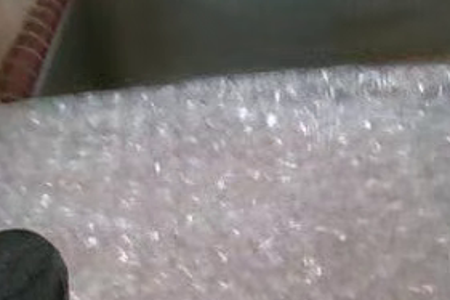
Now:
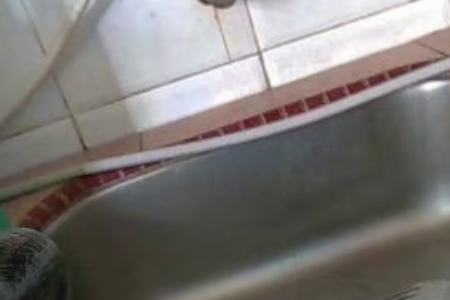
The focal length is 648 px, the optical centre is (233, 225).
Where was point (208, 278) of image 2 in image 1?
[235, 74]
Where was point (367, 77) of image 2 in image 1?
out of view
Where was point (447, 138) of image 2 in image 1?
out of view
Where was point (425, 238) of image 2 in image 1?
out of view
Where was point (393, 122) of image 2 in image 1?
out of view
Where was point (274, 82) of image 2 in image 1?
out of view
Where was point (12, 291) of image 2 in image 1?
on the gripper
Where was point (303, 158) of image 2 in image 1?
out of view
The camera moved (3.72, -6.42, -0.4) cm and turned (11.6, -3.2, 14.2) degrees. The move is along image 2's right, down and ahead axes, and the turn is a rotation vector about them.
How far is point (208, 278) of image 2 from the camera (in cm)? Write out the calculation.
In image 1: (235, 74)
Lens distortion: small
Corrected for the turn = (235, 74) rotated by (-11.6, 3.2, -14.2) degrees = (250, 206)
Parallax in y = 206 - 278 = -72 px
Pixels from centre = 206 - 225 = -19 px
Depth = (focal length * move down - pixels from centre * move ahead) / parallax = (648 * (-6.42) - (-19) * (-0.4)) / (-72) = (-4160.16 - 7.6) / (-72) = -4167.76 / (-72) = 57.9 cm
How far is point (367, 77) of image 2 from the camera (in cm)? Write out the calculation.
In image 1: out of view, so can't triangulate
Estimated depth ~ 56.2 cm
